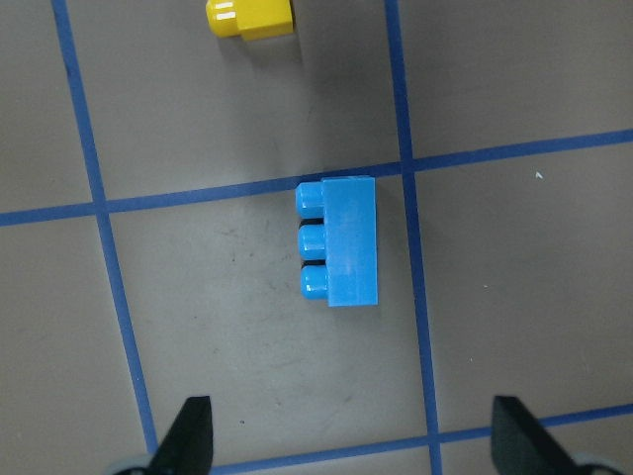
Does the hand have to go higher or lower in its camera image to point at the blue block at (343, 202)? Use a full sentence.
Seen from the hand camera, aiming at the blue block at (343, 202) calls for a shift up.

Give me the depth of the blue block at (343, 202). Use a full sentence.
The blue block at (343, 202) appears at a camera distance of 0.330m.

